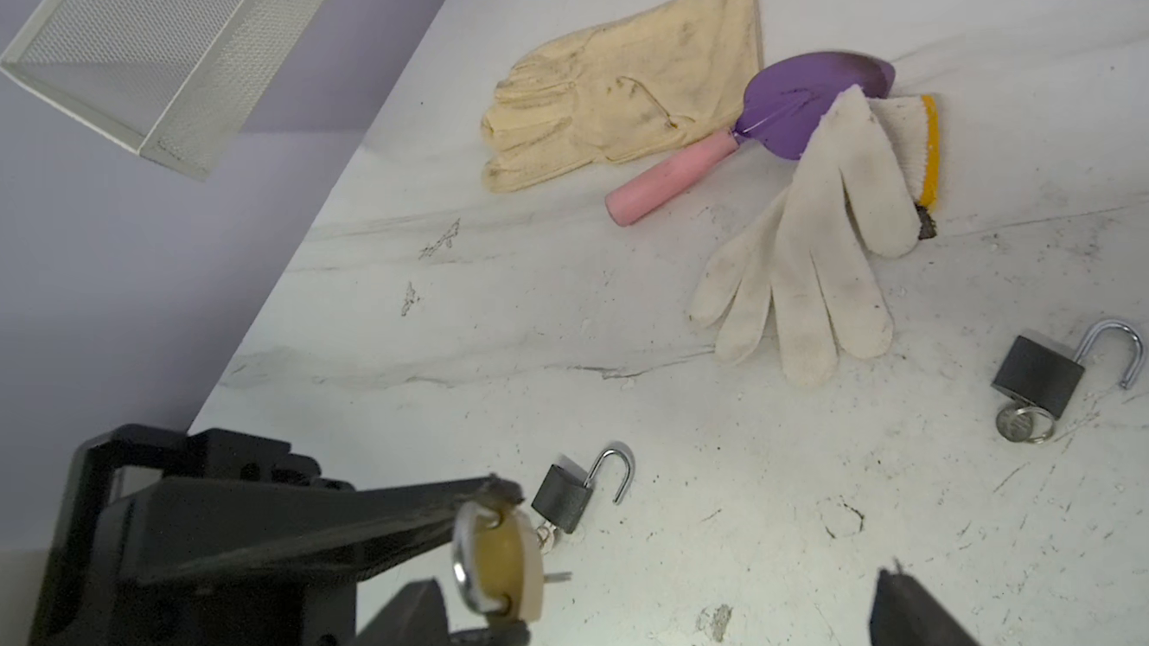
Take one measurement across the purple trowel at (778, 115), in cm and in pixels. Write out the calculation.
Physical size ≈ 19.4 cm
Edge pixels: (624, 226), (862, 55)
Size in pixels = sqrt((862 - 624)^2 + (226 - 55)^2) = 293 px
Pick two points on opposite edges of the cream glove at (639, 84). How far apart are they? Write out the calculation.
Physical size ≈ 24.2 cm
Edge pixels: (485, 142), (760, 40)
Size in pixels = sqrt((760 - 485)^2 + (142 - 40)^2) = 293 px
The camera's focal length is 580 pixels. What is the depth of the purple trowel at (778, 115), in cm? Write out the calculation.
Depth = focal length * physical size / size in pixels = 580 * 19.4 / 293 = 38.4 cm
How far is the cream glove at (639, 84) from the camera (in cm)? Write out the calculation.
Depth = focal length * physical size / size in pixels = 580 * 24.2 / 293 = 47.9 cm
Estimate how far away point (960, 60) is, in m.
0.375
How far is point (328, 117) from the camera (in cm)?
60.4
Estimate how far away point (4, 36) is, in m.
0.407
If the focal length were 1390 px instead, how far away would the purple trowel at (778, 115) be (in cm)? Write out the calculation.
Depth = focal length * physical size / size in pixels = 1390 * 19.4 / 293 = 92.0 cm
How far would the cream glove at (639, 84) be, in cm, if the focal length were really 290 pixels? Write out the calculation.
Depth = focal length * physical size / size in pixels = 290 * 24.2 / 293 = 24.0 cm
